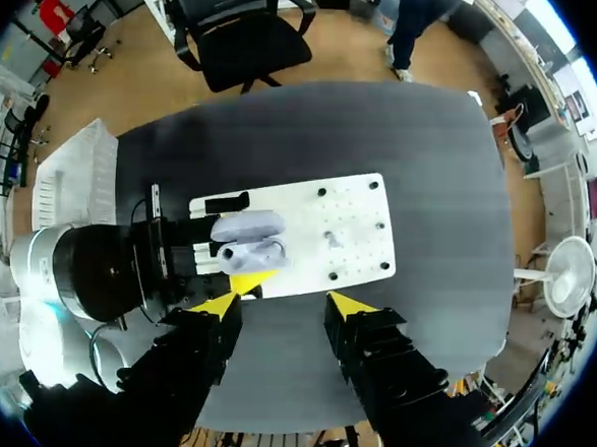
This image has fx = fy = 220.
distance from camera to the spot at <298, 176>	31.4 cm
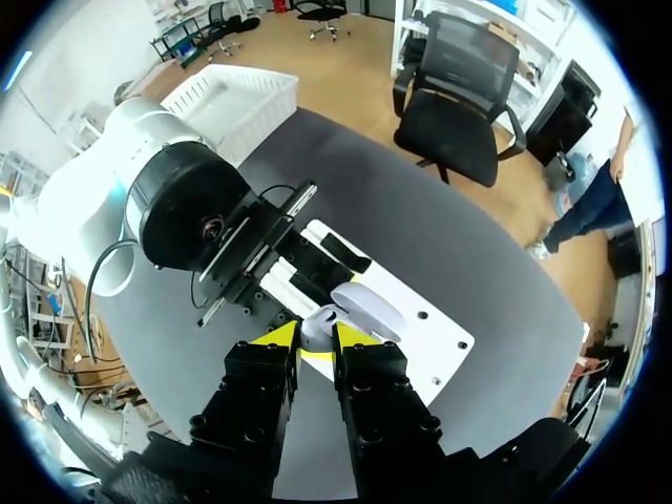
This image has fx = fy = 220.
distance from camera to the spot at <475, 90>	107.3 cm
